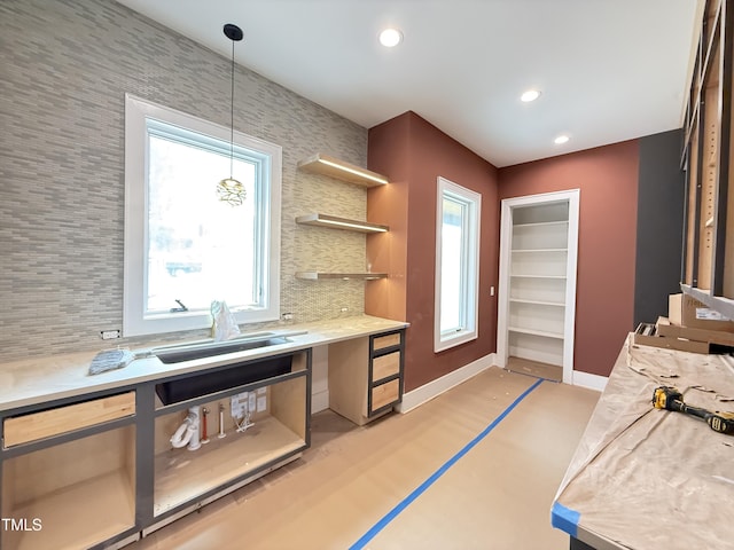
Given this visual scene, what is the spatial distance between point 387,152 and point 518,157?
77.7 inches

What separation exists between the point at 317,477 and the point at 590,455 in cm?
164

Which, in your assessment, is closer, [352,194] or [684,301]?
[684,301]

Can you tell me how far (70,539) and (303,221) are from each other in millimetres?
2163

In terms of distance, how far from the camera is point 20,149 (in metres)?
1.42

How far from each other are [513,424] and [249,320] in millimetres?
2458

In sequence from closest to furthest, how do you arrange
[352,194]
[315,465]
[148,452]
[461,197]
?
[148,452]
[315,465]
[352,194]
[461,197]

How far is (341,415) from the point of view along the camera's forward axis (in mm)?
2666

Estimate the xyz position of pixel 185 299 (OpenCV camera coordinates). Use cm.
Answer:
(-129, 17, 203)

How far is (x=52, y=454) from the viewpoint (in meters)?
1.51

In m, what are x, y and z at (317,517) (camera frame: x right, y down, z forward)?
(-0.28, 1.35, 1.59)

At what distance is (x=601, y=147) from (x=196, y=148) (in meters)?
4.18

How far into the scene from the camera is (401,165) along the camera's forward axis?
2793 millimetres

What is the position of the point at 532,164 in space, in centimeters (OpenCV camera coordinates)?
(221, -148, 383)

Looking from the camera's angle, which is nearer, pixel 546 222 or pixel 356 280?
pixel 356 280

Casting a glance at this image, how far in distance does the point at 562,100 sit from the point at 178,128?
3.04 metres

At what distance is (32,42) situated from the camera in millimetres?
1450

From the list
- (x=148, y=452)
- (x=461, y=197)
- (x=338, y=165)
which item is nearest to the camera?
(x=148, y=452)

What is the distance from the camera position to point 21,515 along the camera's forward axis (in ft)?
4.55

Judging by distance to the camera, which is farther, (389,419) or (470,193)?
(470,193)

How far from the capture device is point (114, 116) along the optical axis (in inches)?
65.9

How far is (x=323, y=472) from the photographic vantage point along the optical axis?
194 centimetres

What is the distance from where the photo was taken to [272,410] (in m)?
2.34
